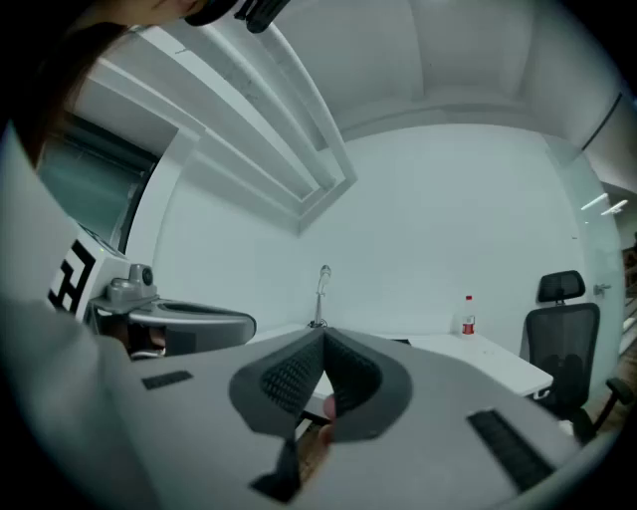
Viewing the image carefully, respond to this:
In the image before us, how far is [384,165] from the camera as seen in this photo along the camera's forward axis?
101.5cm

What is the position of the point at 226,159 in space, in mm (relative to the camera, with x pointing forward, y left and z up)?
(726, 568, 564)

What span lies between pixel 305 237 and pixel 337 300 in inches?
21.90

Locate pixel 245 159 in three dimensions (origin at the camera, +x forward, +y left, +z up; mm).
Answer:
(832, 499, 619)

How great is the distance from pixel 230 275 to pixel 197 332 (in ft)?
2.453

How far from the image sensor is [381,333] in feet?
2.679

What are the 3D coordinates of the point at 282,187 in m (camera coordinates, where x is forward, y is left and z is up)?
(1.128, 0.315, 0.533)

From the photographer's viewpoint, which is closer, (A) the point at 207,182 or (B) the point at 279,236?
(A) the point at 207,182

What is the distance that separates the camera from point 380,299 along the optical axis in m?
0.863

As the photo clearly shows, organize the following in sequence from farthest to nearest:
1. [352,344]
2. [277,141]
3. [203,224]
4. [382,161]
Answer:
[382,161], [277,141], [203,224], [352,344]

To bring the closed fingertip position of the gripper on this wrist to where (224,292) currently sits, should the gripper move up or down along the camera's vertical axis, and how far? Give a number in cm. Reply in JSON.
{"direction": "down", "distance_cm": 14.2}

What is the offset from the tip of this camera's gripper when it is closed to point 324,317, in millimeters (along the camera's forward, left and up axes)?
(896, -31, -386)

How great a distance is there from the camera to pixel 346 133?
1.405m

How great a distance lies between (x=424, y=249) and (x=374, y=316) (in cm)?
50.4

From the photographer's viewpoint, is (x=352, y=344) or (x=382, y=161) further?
(x=382, y=161)

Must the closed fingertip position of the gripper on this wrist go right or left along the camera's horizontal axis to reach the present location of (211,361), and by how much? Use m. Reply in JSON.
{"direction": "left", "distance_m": 0.041}

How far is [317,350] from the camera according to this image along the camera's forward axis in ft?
0.308

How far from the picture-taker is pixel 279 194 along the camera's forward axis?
43.31 inches

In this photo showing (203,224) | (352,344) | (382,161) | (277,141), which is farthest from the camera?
(382,161)

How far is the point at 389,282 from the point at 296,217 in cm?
88.7

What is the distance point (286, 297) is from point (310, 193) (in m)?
0.897

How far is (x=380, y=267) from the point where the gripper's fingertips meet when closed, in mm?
881

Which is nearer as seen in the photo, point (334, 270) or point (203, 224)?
point (203, 224)

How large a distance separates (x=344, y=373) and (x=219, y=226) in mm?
851

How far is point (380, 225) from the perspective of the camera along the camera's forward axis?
3.125 feet

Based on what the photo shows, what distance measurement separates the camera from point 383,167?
3.331 feet

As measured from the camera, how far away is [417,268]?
800 mm
